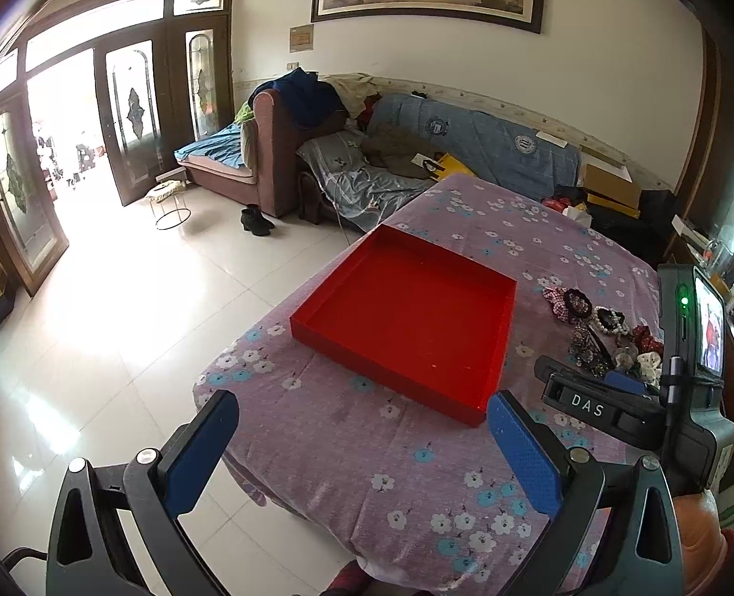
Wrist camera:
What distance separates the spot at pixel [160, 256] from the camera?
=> I'd say 1.66 m.
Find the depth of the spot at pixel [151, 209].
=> Maybe 2.17 m.
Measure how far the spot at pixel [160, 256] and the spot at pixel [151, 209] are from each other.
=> About 0.99 m, straight-line.
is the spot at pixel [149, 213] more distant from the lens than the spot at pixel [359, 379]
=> yes
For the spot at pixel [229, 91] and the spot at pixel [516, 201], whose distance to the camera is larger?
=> My answer is the spot at pixel [229, 91].
